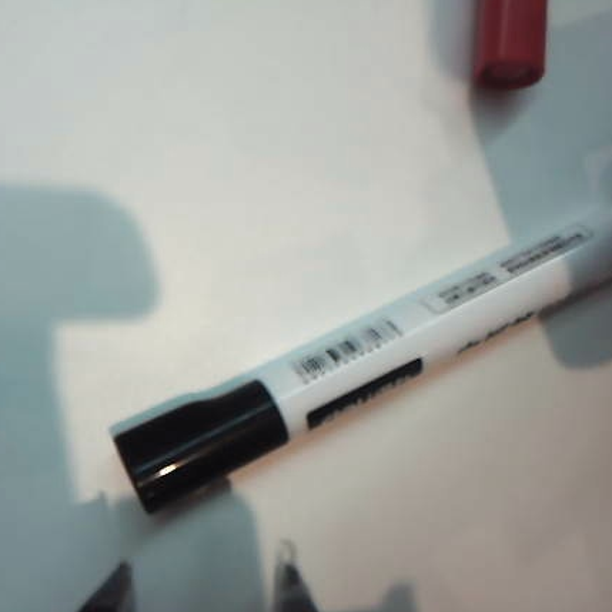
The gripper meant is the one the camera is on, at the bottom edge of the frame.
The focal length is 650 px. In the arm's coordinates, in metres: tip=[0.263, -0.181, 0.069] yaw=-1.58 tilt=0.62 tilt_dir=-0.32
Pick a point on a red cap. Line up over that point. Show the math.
Red cap: pixel (511, 32)
Spot straight below the gripper: (181, 529)
Error right in the image ≈ 0.067 m
Error up in the image ≈ 0.109 m
Image right, in the arm's axes = (cos(yaw), sin(yaw)) = (cos(-1.58), sin(-1.58)) = (-0.009, -1.000)
Image up, in the arm's axes = (-sin(yaw), cos(yaw)) = (1.000, -0.009)
Move = error right × image right + error up × image up = 0.067 × (-0.009, -1.000) + 0.109 × (1.000, -0.009) = (0.108, -0.068) m
New position = tip + move = (0.263, -0.181) + (0.108, -0.068) = (0.371, -0.249) m
Length of the move = √(0.108² + (-0.068)²) = 0.128 m
Lined up to begin with (within 0.02 m)? 0.128 ≥ 0.02, so no
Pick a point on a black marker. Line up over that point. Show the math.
Black marker: pixel (387, 365)
Spot straight below the gripper: (181, 529)
Error right in the image ≈ 0.040 m
Error up in the image ≈ 0.034 m
Image right, in the arm's axes = (cos(yaw), sin(yaw)) = (cos(-1.58), sin(-1.58)) = (-0.009, -1.000)
Image up, in the arm's axes = (-sin(yaw), cos(yaw)) = (1.000, -0.009)
Move = error right × image right + error up × image up = 0.040 × (-0.009, -1.000) + 0.034 × (1.000, -0.009) = (0.034, -0.040) m
New position = tip + move = (0.263, -0.181) + (0.034, -0.040) = (0.297, -0.221) m
Length of the move = √(0.034² + (-0.040)²) = 0.052 m
Lined up to begin with (within 0.02 m)? 0.052 ≥ 0.02, so no
